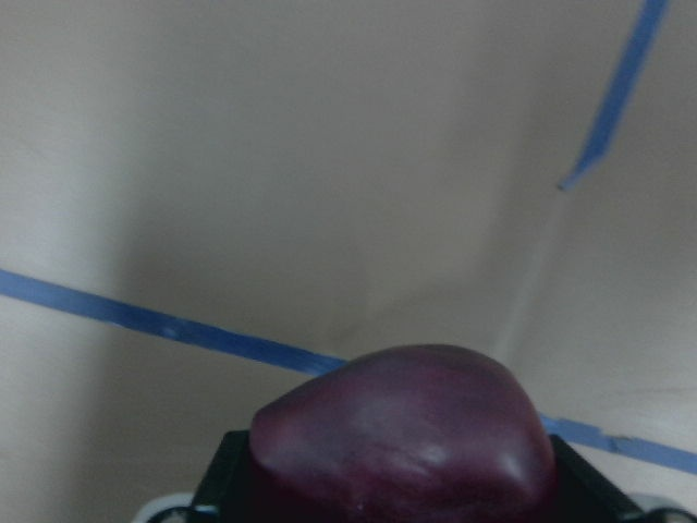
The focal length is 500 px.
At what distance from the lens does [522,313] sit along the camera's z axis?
219 mm

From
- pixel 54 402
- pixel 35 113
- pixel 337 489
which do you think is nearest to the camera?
pixel 337 489

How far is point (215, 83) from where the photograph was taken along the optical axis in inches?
7.69

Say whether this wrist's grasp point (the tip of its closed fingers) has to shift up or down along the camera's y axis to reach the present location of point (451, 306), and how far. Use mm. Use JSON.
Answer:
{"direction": "up", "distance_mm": 39}

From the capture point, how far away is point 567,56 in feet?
0.659

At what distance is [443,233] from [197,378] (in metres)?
0.121

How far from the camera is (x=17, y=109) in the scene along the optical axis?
193 millimetres

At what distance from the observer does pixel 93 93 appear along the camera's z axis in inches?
7.62

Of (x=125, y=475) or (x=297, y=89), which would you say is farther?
(x=125, y=475)

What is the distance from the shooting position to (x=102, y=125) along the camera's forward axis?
0.196m

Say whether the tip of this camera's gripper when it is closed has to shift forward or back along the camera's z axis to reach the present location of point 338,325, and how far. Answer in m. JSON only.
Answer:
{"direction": "forward", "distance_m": 0.055}

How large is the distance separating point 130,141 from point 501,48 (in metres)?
0.150

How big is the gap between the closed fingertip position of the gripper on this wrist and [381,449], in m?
0.030

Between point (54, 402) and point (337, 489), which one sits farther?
point (54, 402)

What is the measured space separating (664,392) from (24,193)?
28.7cm

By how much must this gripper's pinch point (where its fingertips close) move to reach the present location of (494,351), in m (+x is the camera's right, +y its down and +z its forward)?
(0.050, -0.019, 0.061)

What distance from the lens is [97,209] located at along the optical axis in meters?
0.201

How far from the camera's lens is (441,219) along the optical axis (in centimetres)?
21.0

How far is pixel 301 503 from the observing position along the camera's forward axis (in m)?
0.133

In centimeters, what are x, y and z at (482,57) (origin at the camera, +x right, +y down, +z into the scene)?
(5.2, -8.1, 19.9)

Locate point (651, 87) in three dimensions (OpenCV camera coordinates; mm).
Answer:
(122, -72, 205)

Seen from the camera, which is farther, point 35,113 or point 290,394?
point 35,113

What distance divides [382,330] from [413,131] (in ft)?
0.275

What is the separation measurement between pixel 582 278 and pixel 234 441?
0.159 m

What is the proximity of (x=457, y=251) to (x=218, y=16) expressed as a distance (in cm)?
13.2

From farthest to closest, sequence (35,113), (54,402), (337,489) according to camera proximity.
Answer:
(54,402), (35,113), (337,489)

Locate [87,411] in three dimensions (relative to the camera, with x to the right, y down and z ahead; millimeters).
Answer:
(-113, 63, 216)
